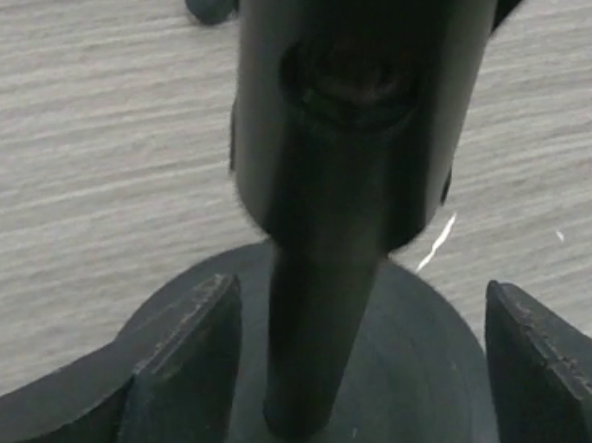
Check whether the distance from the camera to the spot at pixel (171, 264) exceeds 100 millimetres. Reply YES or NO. YES
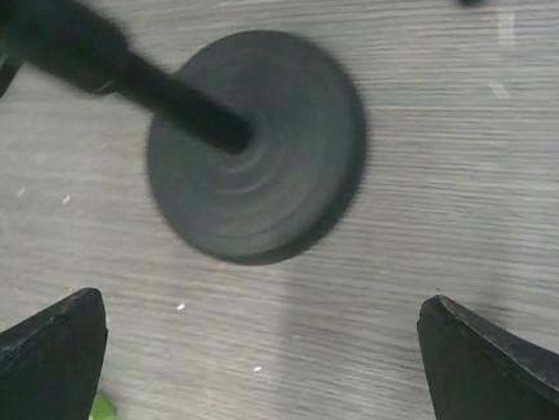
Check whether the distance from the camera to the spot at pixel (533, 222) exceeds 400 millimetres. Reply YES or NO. NO
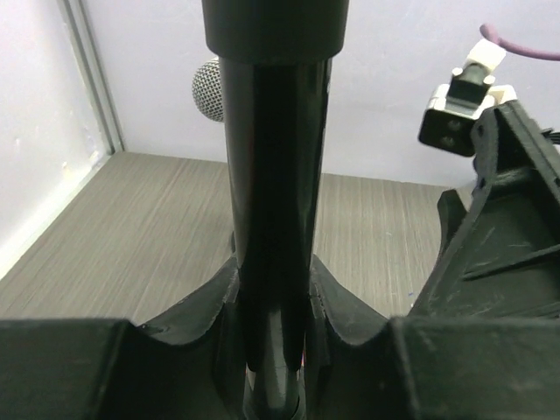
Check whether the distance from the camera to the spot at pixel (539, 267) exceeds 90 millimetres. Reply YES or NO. YES
